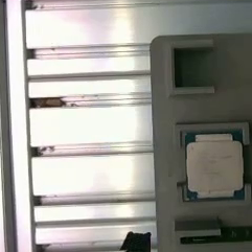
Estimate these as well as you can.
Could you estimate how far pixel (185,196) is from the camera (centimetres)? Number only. 32.3
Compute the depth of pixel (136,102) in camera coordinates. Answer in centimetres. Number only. 33.8
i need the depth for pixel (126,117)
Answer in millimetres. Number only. 340
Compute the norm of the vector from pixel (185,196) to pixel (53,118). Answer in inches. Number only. 4.9
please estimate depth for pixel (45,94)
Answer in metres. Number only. 0.349
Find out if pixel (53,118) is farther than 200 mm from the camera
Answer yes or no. Yes.
